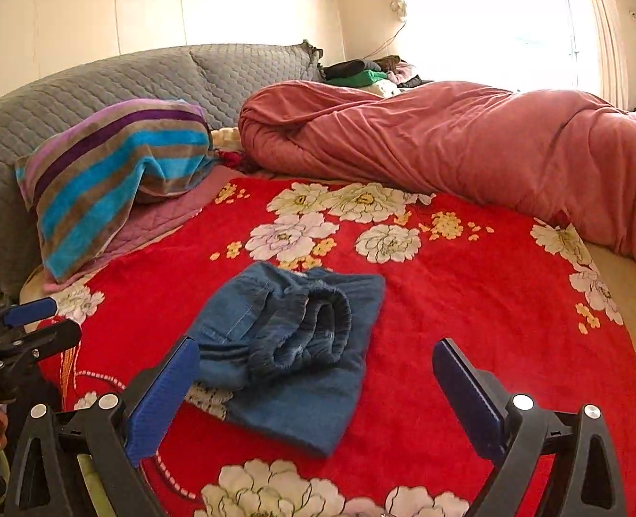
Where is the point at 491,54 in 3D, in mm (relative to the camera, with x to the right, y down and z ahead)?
(1469, -1737, 1661)

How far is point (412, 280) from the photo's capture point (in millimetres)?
383

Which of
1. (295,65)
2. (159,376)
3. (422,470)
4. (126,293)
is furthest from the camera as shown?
(295,65)

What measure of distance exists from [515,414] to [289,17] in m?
2.430

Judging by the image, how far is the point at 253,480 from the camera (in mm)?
178

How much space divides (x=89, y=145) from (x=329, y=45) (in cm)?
237.5

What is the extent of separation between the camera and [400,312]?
1.110 feet

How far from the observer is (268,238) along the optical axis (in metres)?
0.522

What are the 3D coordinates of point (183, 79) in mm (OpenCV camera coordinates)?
(-555, -740, 935)

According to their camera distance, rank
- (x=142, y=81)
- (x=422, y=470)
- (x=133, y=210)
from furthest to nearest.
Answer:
(x=142, y=81) > (x=133, y=210) > (x=422, y=470)

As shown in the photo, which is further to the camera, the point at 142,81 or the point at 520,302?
the point at 142,81

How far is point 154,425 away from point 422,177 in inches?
24.37

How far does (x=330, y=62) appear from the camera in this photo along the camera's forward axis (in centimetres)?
212.8

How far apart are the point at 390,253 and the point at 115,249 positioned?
0.621m

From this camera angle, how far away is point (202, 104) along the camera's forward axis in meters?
1.041

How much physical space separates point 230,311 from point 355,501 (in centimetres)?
22.5

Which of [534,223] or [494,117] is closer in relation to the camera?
[534,223]

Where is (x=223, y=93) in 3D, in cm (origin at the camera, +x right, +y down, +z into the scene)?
(-43.1, -75.5, 112.0)

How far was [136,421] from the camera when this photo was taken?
0.196 feet

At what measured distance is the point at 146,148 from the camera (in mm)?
575

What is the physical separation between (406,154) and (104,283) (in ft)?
2.280

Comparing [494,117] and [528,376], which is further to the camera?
[494,117]

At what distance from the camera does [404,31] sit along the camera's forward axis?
6.459 feet
